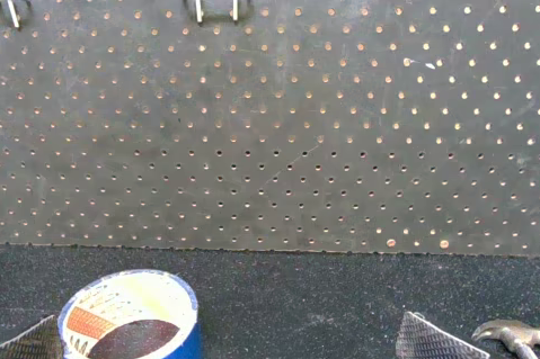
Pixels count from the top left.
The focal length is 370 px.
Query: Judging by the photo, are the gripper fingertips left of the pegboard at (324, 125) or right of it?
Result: left
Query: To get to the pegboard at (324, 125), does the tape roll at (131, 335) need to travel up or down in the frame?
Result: up
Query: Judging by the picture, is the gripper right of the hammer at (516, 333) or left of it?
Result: left
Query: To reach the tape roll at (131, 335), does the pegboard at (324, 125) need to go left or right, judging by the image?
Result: left
